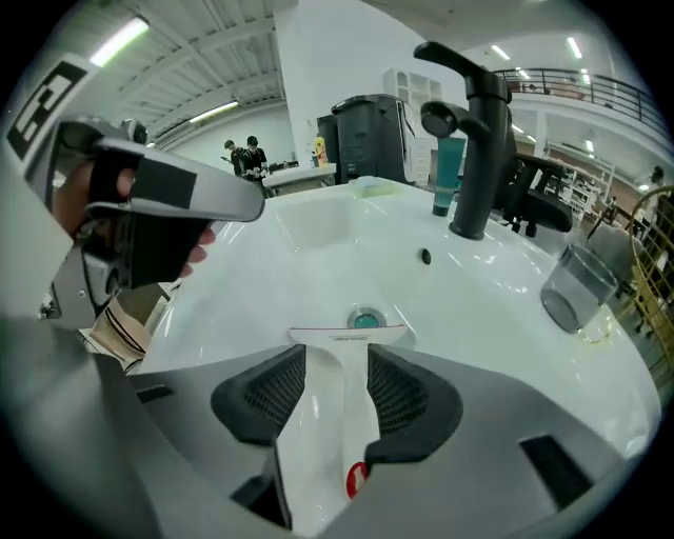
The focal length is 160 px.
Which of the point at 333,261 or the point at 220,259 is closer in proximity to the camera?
the point at 220,259

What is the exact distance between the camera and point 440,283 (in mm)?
159

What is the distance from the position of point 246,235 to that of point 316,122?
161.5 centimetres

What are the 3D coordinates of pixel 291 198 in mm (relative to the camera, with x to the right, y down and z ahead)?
(-110, -171, 373)

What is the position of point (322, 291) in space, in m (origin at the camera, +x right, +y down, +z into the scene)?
(-0.022, 0.043, 0.279)

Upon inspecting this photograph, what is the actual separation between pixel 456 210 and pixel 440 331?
5.75 inches

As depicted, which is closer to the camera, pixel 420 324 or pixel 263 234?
pixel 420 324

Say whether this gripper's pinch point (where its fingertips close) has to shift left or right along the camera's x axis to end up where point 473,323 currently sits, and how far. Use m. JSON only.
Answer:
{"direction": "right", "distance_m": 0.137}

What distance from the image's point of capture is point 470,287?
122 mm

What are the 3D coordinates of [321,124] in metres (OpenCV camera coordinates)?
(-0.154, -1.625, 1.459)

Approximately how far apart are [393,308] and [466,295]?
11.7 centimetres

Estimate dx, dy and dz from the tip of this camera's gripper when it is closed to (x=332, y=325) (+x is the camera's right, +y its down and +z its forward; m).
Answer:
(0.003, 0.035, 0.123)

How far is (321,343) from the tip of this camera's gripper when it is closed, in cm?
8.4

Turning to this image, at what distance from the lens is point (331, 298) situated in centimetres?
26.6

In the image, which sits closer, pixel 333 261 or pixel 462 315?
pixel 462 315

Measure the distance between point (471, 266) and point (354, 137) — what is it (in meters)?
1.518

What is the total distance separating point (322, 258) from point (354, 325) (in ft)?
0.548

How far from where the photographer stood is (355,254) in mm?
338

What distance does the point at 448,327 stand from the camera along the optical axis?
149 mm

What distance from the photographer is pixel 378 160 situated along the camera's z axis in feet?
3.789

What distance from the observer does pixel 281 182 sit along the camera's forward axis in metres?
0.899

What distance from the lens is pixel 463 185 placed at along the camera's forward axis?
0.454ft

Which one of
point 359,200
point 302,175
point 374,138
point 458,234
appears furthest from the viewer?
point 374,138

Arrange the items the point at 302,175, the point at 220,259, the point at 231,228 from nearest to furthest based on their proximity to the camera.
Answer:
1. the point at 220,259
2. the point at 231,228
3. the point at 302,175

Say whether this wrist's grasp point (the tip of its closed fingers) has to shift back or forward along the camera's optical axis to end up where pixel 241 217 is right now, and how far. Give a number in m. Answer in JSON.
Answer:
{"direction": "back", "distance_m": 0.020}

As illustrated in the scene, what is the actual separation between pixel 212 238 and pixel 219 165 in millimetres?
5514

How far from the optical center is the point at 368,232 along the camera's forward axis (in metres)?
0.311
